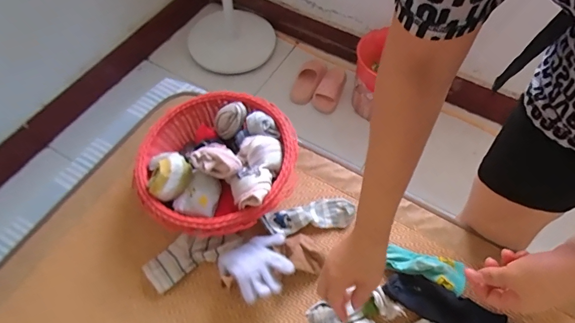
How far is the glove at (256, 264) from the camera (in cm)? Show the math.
Edge pixels: (217, 265), (285, 239)
Physical span ≈ 11.7 cm
Apparent span = √((285 - 217)² + (265 - 239)²) = 73 px
Focal length ≈ 360 px
Distance from the camera = focal length · physical span / apparent span = 360 · 11.7 / 73 = 57.7 cm
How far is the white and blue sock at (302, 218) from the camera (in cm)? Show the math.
Edge pixels: (262, 223), (355, 210)
Physical span ≈ 17.3 cm
Apparent span = √((355 - 262)² + (223 - 210)²) = 94 px
Distance from the camera = focal length · physical span / apparent span = 360 · 17.3 / 94 = 66.3 cm
